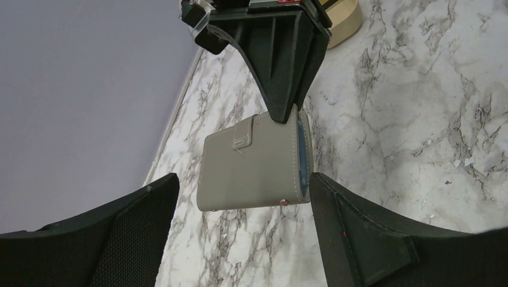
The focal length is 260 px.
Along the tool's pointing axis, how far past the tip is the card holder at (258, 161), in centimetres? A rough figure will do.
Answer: 4 centimetres
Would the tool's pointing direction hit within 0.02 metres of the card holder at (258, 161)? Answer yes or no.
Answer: no
